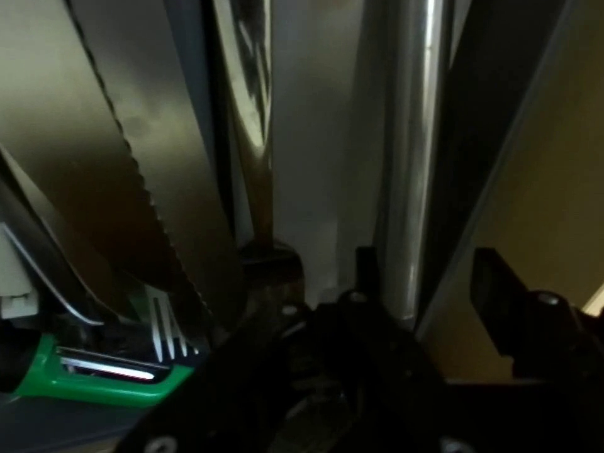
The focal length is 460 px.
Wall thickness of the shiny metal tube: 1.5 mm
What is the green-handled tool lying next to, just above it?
The pale fork tines
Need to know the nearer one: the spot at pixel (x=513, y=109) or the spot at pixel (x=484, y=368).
The spot at pixel (x=513, y=109).
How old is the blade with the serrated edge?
Can't tell from the photo
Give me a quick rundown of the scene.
It's a close, dim view of metal utensils, including serrated blades, a shiny handle and a long shiny metal tube. A green item and some fork tines sit at the lower left. Black gripper parts cover much of the bottom, with a tan surface on the right.
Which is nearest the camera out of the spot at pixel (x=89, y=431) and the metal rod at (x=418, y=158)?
Pretty sure it's the metal rod at (x=418, y=158).
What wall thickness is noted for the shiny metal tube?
1.5 mm
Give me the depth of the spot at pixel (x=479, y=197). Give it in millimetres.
That's 189 millimeters.
